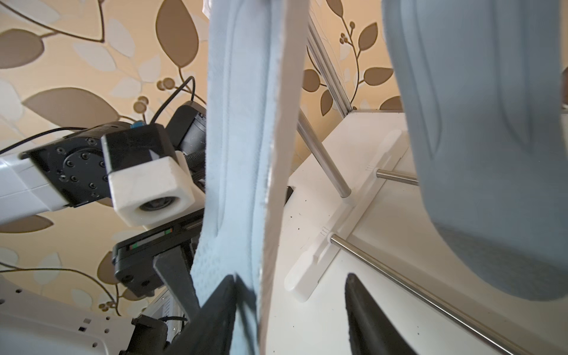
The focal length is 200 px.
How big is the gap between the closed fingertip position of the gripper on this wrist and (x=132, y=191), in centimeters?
9.3

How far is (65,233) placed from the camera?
0.511 meters

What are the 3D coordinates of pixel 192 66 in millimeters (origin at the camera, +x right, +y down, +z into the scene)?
(-263, -272, 540)

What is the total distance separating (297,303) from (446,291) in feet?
0.742

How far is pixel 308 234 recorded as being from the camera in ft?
1.475

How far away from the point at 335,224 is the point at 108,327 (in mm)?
411

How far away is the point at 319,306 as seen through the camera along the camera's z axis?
1.096ft

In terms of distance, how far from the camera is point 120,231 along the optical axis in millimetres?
564

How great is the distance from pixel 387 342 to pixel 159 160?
0.128m

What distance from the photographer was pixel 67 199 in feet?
0.630

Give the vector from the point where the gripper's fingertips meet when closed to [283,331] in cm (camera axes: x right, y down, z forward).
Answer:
(-0.9, 20.1, 24.4)

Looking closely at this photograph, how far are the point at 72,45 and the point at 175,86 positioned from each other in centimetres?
20.3

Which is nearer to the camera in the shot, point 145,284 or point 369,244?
point 145,284

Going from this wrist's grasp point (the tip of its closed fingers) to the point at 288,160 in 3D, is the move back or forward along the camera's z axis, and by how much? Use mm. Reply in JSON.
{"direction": "back", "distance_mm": 30}

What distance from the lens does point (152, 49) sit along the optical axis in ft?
1.630

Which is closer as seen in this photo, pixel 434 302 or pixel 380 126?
pixel 434 302

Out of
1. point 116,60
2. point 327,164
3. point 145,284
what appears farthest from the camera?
point 116,60

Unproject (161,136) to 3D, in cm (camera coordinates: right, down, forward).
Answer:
(-7.8, -2.1, 12.2)

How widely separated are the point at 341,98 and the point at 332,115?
6.6 centimetres

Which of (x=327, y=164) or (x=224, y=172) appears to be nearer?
(x=224, y=172)

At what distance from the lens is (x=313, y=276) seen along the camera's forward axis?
1.159 feet

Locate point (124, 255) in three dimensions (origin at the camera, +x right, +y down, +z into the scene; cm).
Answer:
(-13.0, 6.0, 15.6)

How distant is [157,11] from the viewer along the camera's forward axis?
0.485 m

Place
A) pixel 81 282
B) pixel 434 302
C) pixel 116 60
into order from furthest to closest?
pixel 81 282, pixel 116 60, pixel 434 302

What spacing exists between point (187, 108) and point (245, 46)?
0.604 ft

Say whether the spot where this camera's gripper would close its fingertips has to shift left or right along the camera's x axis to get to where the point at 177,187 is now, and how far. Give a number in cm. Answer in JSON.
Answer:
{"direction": "left", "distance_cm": 6.1}

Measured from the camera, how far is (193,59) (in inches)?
21.18
